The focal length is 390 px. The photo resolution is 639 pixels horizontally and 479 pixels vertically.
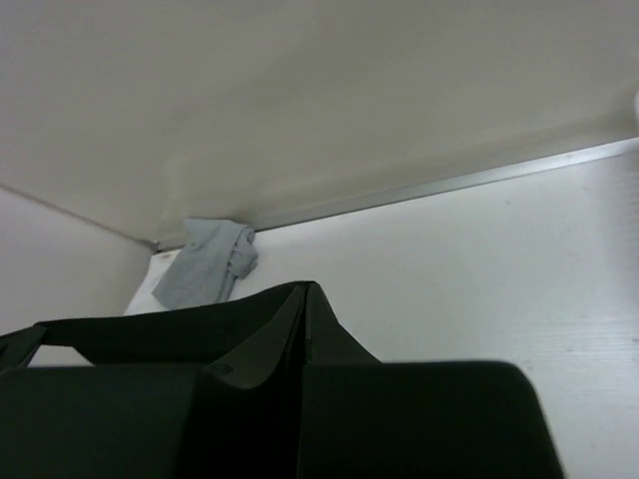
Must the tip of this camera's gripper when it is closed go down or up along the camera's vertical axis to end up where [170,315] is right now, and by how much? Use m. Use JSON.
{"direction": "down", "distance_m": 0.038}

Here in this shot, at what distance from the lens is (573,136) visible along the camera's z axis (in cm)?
46.9

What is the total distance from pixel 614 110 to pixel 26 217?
96.8cm

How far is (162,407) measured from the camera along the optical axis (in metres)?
0.032

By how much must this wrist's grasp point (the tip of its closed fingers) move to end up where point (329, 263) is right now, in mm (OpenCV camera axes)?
(19, 15, 495)

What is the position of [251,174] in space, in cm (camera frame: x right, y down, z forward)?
(-10.9, -10.8, 61.3)

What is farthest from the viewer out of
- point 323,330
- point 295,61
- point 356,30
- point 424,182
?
point 424,182

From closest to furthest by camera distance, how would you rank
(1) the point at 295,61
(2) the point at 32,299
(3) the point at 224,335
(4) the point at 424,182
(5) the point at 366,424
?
(5) the point at 366,424
(3) the point at 224,335
(1) the point at 295,61
(4) the point at 424,182
(2) the point at 32,299

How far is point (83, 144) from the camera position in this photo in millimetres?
571

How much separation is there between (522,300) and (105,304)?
839 millimetres

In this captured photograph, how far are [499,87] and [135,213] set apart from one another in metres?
0.694

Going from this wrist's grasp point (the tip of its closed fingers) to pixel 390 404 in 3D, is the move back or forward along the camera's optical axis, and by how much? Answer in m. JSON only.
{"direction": "back", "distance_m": 0.117}

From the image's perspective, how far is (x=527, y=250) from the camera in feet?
1.618

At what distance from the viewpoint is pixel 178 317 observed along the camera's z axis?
300 millimetres

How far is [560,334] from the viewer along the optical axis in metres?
0.443

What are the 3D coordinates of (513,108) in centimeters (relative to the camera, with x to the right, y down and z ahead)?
(21.4, -15.0, 43.3)

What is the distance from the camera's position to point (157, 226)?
857 mm

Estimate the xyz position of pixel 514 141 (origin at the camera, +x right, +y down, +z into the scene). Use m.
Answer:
(0.242, -0.127, 0.487)

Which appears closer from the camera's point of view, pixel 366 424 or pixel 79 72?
pixel 366 424

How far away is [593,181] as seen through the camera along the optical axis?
0.482 metres

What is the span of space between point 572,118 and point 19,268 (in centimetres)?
93.4

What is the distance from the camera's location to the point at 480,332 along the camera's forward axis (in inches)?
19.20

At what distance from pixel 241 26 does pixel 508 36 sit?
24.3 cm

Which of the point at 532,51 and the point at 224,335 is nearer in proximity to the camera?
the point at 224,335

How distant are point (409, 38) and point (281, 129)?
199mm

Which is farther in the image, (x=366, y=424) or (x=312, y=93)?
(x=312, y=93)

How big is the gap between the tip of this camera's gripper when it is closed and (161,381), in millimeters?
116
